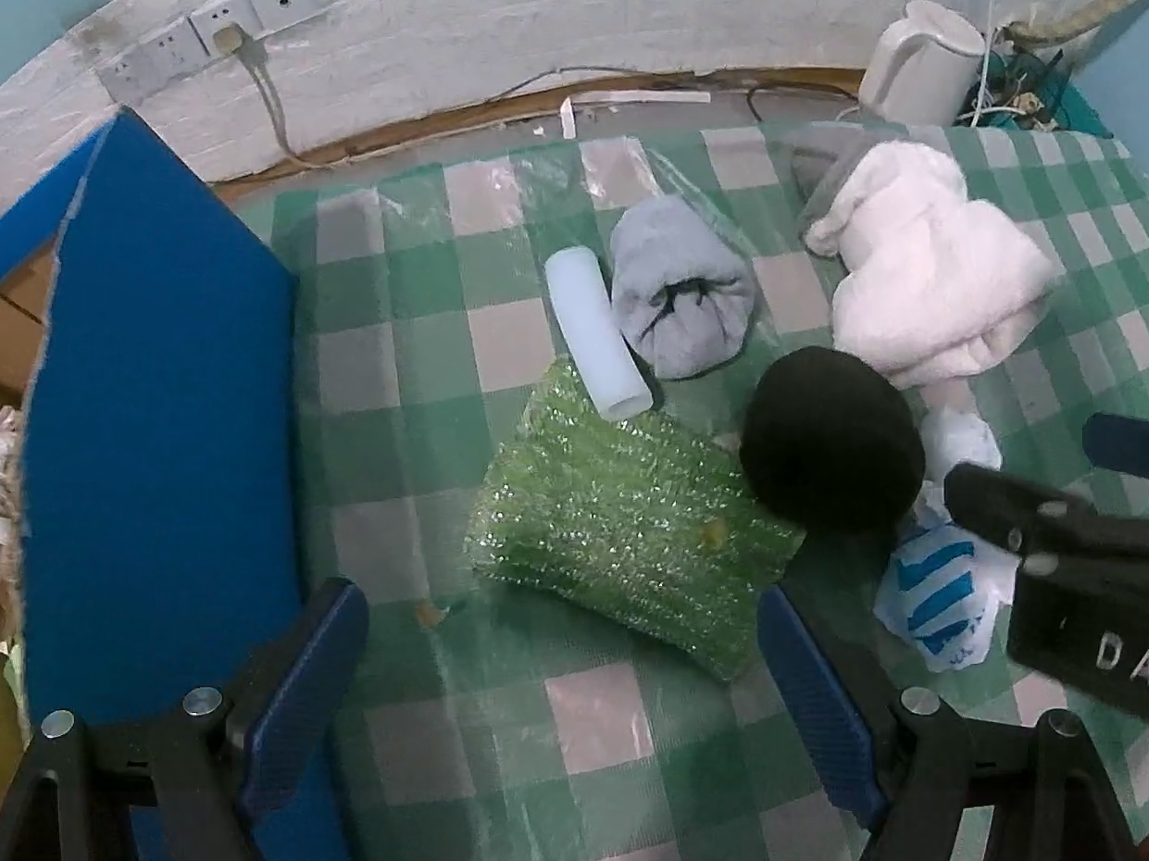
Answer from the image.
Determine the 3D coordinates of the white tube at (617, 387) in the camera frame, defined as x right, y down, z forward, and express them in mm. (20, -14, 189)
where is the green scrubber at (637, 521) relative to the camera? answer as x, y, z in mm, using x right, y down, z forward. (26, 30, 181)
